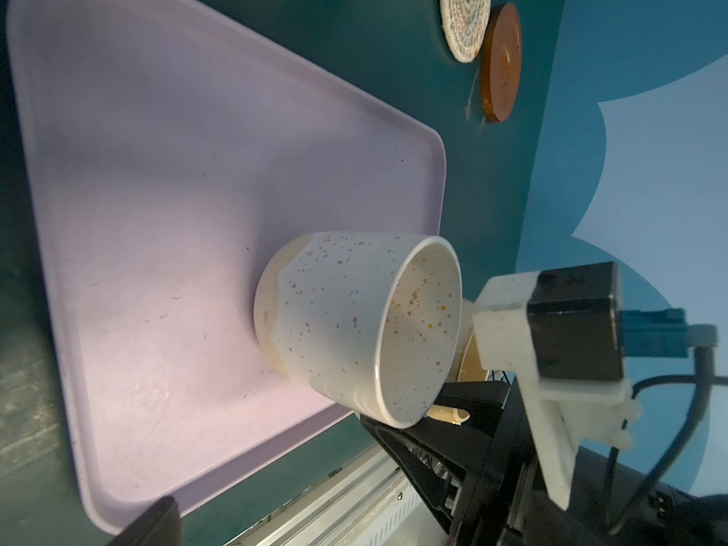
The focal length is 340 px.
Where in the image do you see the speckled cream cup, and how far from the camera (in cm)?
(345, 320), 15.3 cm

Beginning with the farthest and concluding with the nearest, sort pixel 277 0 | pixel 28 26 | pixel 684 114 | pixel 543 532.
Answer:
pixel 684 114, pixel 277 0, pixel 28 26, pixel 543 532

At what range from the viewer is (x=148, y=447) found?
15.5 cm

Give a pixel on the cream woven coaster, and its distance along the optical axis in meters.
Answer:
(465, 19), 0.343 meters

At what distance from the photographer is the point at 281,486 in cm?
23.6

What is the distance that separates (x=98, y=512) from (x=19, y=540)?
0.03 m

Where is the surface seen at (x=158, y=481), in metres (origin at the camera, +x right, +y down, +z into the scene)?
(-0.105, 0.099, 0.160)

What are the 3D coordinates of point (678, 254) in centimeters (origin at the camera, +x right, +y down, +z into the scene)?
(50.8, -2.5, 58.0)

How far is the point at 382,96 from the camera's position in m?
0.27

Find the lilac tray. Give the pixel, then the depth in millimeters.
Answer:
(186, 188), 158 millimeters

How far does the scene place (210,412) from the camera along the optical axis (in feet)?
0.59

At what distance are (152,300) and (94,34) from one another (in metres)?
0.09

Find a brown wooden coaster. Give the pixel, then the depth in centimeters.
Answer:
(500, 61), 42.3 centimeters

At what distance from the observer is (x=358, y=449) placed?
31.4cm

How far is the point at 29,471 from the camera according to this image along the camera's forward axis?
0.12 meters

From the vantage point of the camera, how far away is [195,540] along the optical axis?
18.2 cm

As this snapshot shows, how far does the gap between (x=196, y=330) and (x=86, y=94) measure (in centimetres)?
9.9

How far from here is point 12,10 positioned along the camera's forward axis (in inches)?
4.33

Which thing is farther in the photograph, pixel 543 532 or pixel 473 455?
pixel 473 455

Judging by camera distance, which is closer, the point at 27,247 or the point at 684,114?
the point at 27,247

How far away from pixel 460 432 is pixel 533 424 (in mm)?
58
